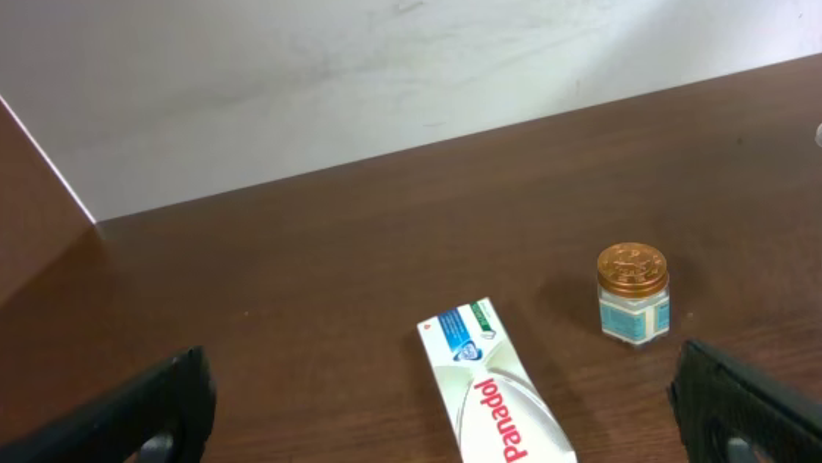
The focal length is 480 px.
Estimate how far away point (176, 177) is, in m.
0.665
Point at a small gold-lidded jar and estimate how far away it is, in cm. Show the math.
Location: (630, 263)
Edges: (633, 243), (633, 343)
Size in pixels = 343 - 243 = 100 px
True size: about 6.0 cm
Distance from the camera = focal length * true size / size in pixels = 480 * 6.0 / 100 = 28.8 cm
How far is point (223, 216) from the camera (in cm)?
60.2
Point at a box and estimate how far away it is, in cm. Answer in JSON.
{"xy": [507, 428], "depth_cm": 23.4}
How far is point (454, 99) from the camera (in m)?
0.612
